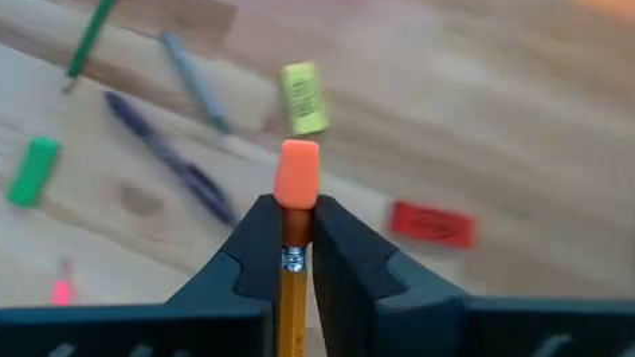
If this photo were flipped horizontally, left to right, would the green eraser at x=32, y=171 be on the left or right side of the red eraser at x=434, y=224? right
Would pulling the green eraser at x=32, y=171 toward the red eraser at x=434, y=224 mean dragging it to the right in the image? yes
